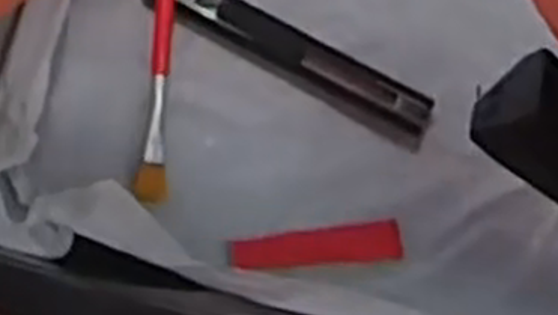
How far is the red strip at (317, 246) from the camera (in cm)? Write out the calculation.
Endpoints: (229, 262), (402, 239)
Physical size ≈ 6.5 cm
Apparent size = √((402 - 229)² + (262 - 239)²) = 175 px
Focal length ≈ 1200 px
Distance = focal length × physical size / apparent size = 1200 × 6.5 / 175 = 44.6 cm
